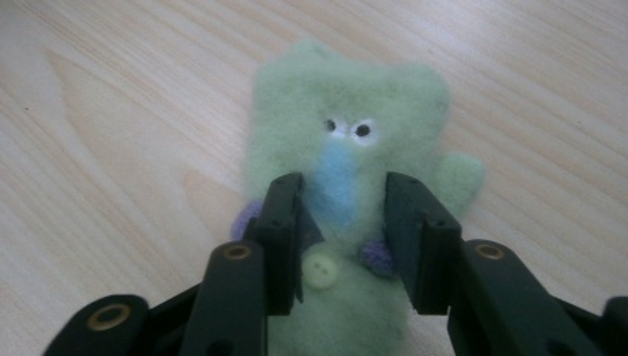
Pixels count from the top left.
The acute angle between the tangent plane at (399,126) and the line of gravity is 82 deg.
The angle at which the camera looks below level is 70 deg.
